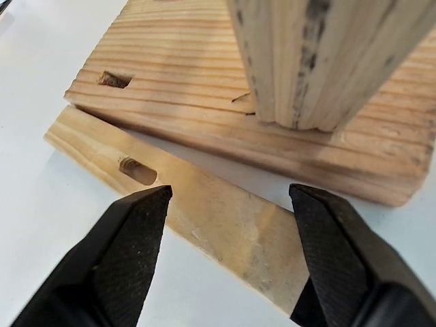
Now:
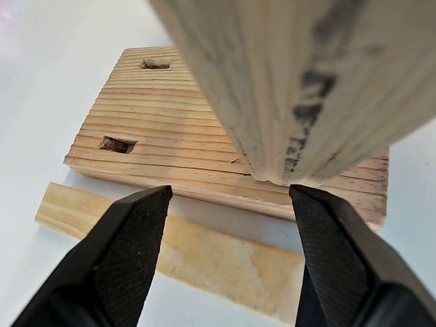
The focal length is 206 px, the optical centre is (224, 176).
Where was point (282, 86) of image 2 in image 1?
moved
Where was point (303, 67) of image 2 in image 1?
moved
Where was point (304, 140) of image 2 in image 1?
moved
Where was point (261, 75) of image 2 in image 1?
moved
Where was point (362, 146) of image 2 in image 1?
moved
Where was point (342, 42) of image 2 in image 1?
moved
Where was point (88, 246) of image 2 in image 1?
on the gripper
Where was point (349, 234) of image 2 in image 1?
on the gripper
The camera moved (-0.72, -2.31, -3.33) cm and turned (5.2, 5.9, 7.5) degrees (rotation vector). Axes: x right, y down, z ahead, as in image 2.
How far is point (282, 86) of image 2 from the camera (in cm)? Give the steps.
Same point in image 1: it moved, so can't triangulate
Estimated depth ≈ 4.2 cm
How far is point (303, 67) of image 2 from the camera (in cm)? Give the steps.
Same point in image 1: it moved, so can't triangulate
Estimated depth ≈ 3.7 cm
